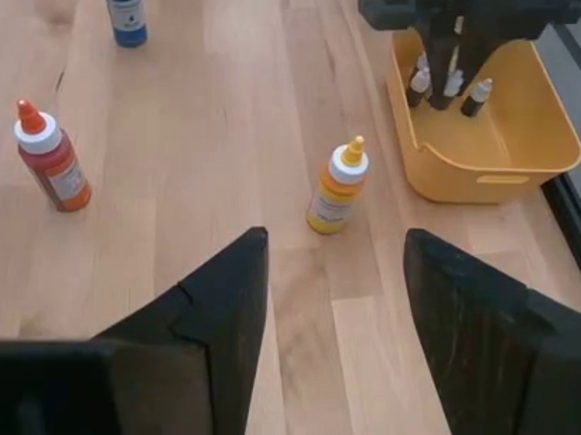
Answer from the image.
> If the image were flipped so that left becomes right, which side of the yellow bottle located at (339, 187) would the orange-capped bottle located at (44, 143) be on, right or left?
right
> Counting items across the picture from one side, which side, right or left, should you count from for the orange-capped bottle located at (44, 143) to be counted after the yellow bottle located at (339, 187)?
right
